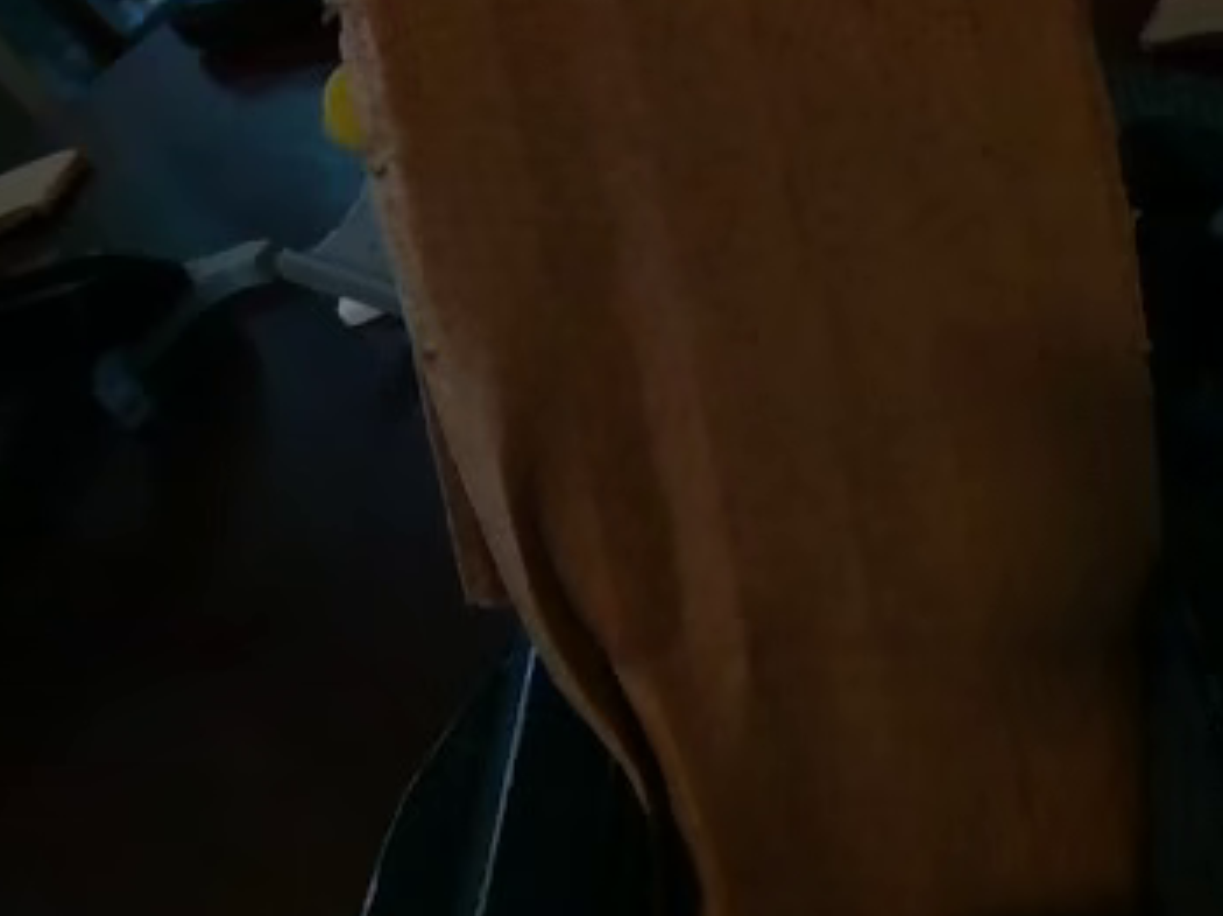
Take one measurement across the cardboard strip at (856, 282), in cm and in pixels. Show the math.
Physical span ≈ 3.8 cm
Opposite edges: (420, 367), (1130, 230)
Span in pixels = sqrt((1130 - 420)^2 + (367 - 230)^2) = 723 px
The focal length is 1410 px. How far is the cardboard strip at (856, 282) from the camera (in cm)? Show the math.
Depth = focal length * physical span / span in pixels = 1410 * 3.8 / 723 = 7.4 cm
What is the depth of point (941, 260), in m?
0.074
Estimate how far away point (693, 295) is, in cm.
7.0
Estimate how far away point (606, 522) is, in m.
0.069
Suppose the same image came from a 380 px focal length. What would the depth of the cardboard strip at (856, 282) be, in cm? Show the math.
Depth = focal length * physical span / span in pixels = 380 * 3.8 / 723 = 2.0 cm
